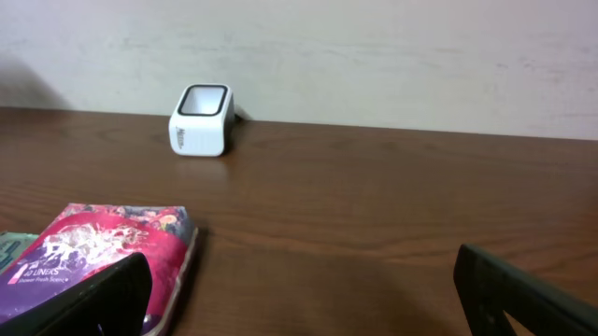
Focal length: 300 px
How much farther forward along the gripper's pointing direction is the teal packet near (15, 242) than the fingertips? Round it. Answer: 15 centimeters
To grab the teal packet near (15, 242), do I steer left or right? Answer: left
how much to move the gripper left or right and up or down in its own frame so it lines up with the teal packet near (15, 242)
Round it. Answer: left 26 centimeters, down 11 centimeters
